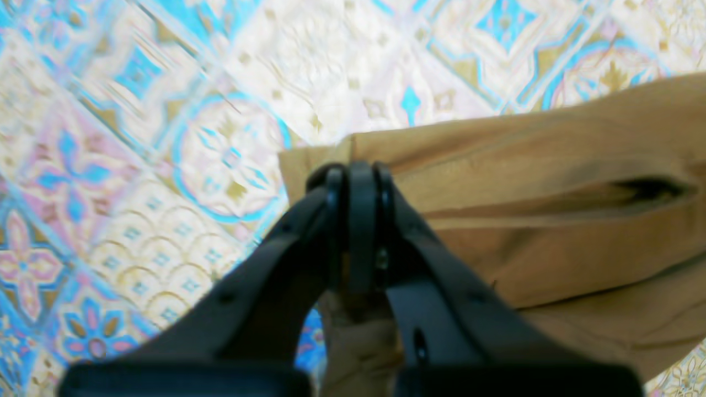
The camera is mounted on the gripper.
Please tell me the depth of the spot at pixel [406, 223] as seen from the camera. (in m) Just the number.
0.090

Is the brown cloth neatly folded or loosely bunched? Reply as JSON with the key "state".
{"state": "loosely bunched"}

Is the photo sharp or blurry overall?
Somewhat blurry.

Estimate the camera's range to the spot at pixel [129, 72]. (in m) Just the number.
0.209

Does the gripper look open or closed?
It looks closed.

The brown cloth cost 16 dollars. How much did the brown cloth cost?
The brown cloth cost 16 dollars.

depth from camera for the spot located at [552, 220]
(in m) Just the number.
0.169

